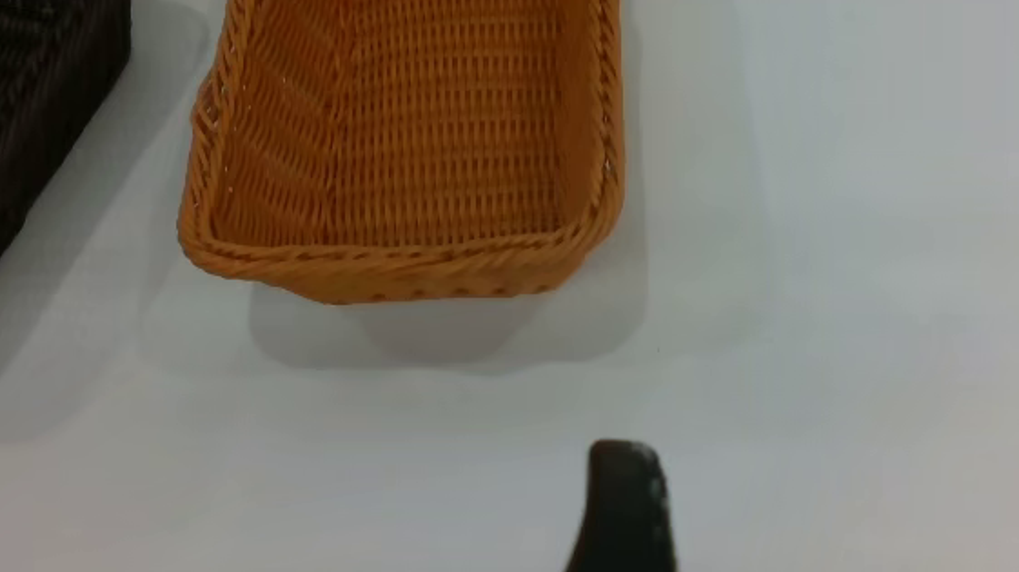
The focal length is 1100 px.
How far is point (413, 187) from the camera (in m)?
0.554
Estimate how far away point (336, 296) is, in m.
0.502
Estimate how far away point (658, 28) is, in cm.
58.9
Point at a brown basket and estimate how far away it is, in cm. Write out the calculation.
Location: (407, 120)
Opposite edges: (224, 29), (619, 60)
Apparent size = √((619 − 224)² + (60 − 29)²) = 396 px
Actual size ≈ 18.7 cm
Distance from the camera = focal length × actual size ÷ apparent size = 1100 × 18.7 ÷ 396 = 51.9 cm
